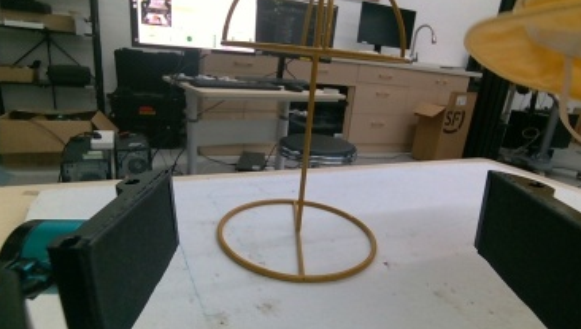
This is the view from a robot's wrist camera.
1. Is the spot at pixel (x=446, y=216) in excess of 90 cm from the lens? (yes/no)
No.
2. Does the spot at pixel (x=156, y=304) sit beyond the 46 cm mark from the camera? (yes/no)
No.
3. Is the spot at pixel (x=475, y=148) or is the spot at pixel (x=396, y=274) the farther one from the camera?
spot at pixel (x=475, y=148)
4. How long would a straight line from the spot at pixel (x=438, y=126) to the spot at pixel (x=156, y=304) be? [cm] Number only.
306.1
